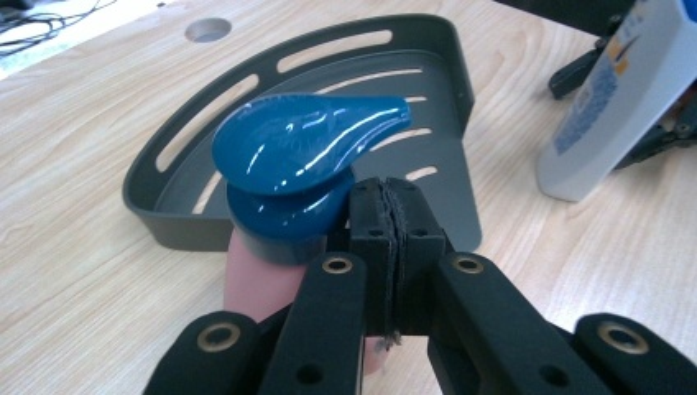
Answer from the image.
Depth comparison between the point at column 401, row 257 and the point at column 507, row 50: which is farther? Answer: point at column 507, row 50
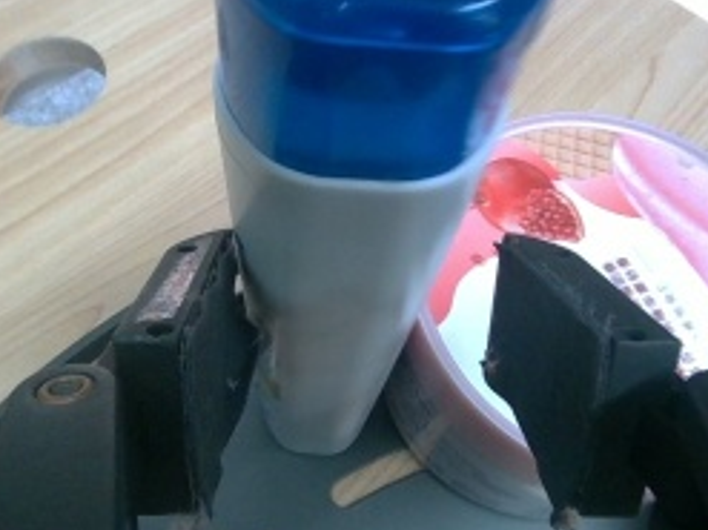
Depth comparison between the point at column 672, row 302 and the point at column 233, row 517: which is farther? Answer: point at column 233, row 517
